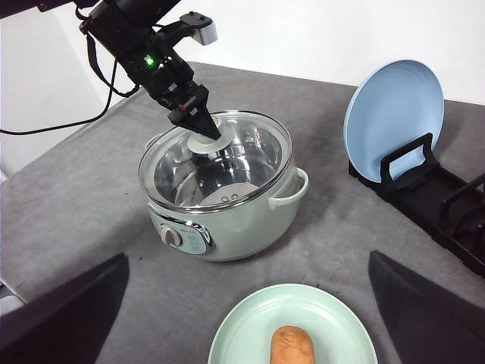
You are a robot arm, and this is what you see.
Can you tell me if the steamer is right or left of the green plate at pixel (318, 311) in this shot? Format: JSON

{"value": "left"}

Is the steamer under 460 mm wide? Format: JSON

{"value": true}

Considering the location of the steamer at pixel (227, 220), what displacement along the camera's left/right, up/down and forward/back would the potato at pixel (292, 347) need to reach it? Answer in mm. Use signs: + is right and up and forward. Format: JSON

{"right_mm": -78, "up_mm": 137, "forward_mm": 68}

